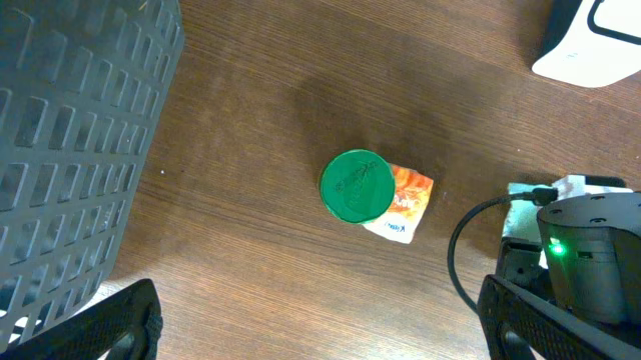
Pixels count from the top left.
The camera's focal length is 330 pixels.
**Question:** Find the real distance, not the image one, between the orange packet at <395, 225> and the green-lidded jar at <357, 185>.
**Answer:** 8.3cm

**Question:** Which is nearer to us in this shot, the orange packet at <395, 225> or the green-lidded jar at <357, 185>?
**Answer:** the green-lidded jar

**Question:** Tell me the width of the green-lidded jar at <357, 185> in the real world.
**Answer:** 6.6cm

